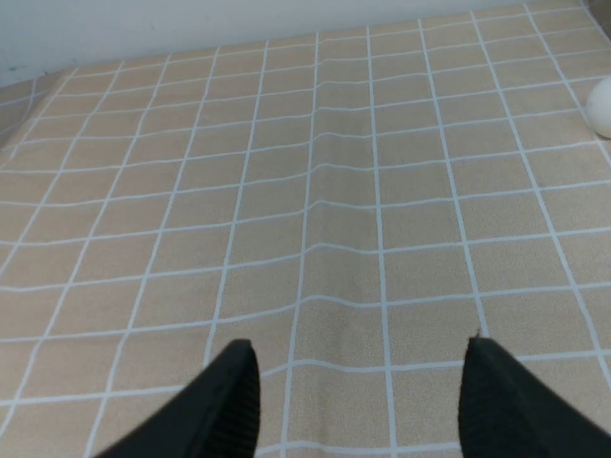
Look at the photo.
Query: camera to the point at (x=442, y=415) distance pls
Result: Around 25.0 cm
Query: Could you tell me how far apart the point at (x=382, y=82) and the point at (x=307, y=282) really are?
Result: Around 21.9 cm
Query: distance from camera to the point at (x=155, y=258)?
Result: Around 36.3 cm
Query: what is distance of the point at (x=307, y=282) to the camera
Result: Around 32.1 cm
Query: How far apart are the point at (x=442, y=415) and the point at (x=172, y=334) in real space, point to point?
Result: Around 14.9 cm
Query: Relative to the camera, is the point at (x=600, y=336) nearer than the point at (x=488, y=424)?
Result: No
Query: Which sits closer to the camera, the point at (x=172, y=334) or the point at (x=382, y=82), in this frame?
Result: The point at (x=172, y=334)
